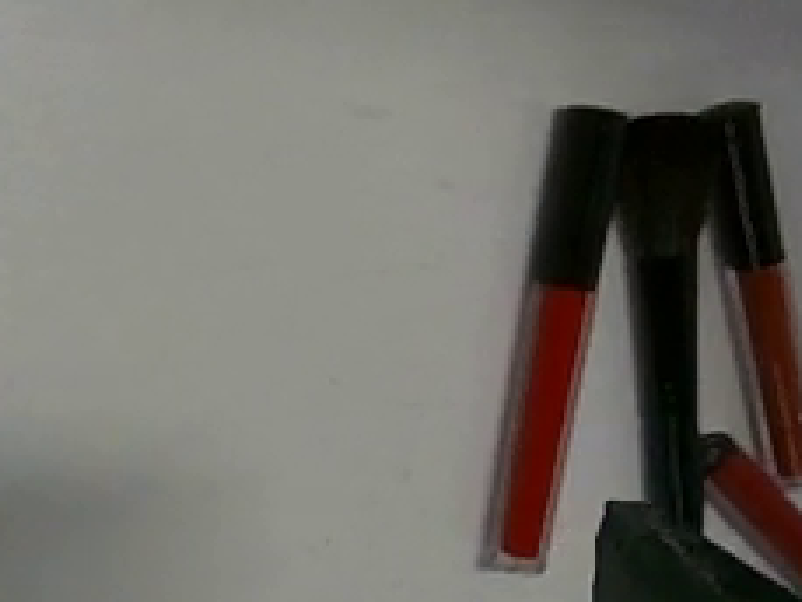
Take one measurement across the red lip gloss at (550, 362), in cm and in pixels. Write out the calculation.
Physical span: about 10.3 cm
Opposite edges: (516, 570), (592, 111)
Span in pixels = sqrt((592 - 516)^2 + (570 - 111)^2) = 465 px
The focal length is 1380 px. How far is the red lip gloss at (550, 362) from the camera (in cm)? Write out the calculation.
Distance from the camera = focal length * physical span / span in pixels = 1380 * 10.3 / 465 = 30.6 cm
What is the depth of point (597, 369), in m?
0.319
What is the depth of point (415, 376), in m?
0.294
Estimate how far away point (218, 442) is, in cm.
27.3
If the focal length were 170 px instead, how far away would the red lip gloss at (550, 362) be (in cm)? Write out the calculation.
Distance from the camera = focal length * physical span / span in pixels = 170 * 10.3 / 465 = 3.8 cm
